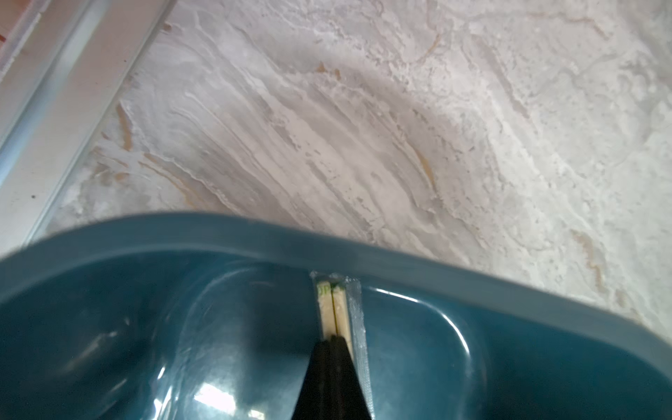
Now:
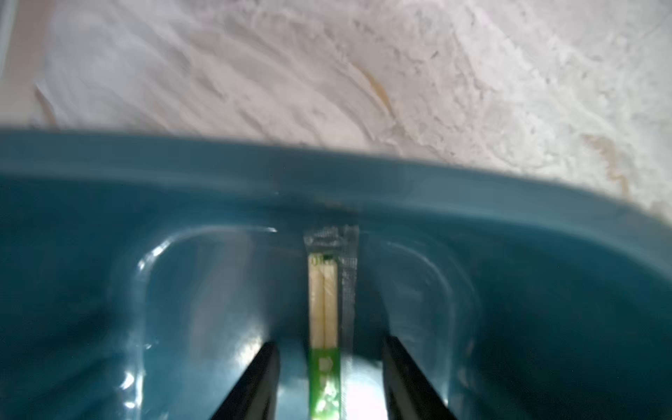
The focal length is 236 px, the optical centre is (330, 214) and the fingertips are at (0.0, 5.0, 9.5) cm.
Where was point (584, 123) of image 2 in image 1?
[573, 221]
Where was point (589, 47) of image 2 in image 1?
[578, 166]
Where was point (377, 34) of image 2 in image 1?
[430, 124]
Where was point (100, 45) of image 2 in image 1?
[191, 79]
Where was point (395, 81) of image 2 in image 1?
[440, 163]
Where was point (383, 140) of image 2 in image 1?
[425, 209]
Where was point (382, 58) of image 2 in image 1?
[432, 143]
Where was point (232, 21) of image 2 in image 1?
[315, 87]
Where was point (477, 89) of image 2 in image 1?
[500, 181]
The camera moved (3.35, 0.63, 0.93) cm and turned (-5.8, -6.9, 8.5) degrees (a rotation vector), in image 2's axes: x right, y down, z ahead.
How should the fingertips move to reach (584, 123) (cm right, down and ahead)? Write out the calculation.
In image 1: (573, 221)
Lens distortion: small
Without the rotation = (573, 221) rotated by (5.8, 6.9, -8.5) degrees = (640, 152)
Disparity in x = 640 − 584 = 56 px
Pixels from centre = 640 − 330 = 310 px
Depth = (focal length × move right − pixels from centre × move ahead) / disparity = (236 × 3.35 − 310 × 0.93) / 56 = (790.6 − 288.3) / 56 = 502.3 / 56 = 9.0 cm
Right of the camera ≈ 9.7 cm
Down from the camera ≈ -3.3 cm
From the fingertips = (right, down, depth) − fingertips = (9.7, -3.3, 9.0) − (0.0, 5.0, 9.5) = (9.7, -8.3, -0.5) cm
Between the fingers? no
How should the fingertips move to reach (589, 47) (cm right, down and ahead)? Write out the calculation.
In image 1: (578, 166)
Lens distortion: small
Without the rotation = (578, 166) rotated by (5.8, 6.9, -8.5) degrees = (644, 85)
Disparity in x = 644 − 589 = 55 px
Pixels from centre = 644 − 330 = 314 px
Depth = (focal length × move right − pixels from centre × move ahead) / disparity = (236 × 3.35 − 314 × 0.93) / 55 = (790.6 − 292.02) / 55 = 498.58 / 55 = 9.1 cm
Right of the camera ≈ 10.0 cm
Down from the camera ≈ -6.0 cm
From the fingertips = (right, down, depth) − fingertips = (10.0, -6.0, 9.1) − (0.0, 5.0, 9.5) = (10.0, -11.0, -0.4) cm
Between the fingers? no
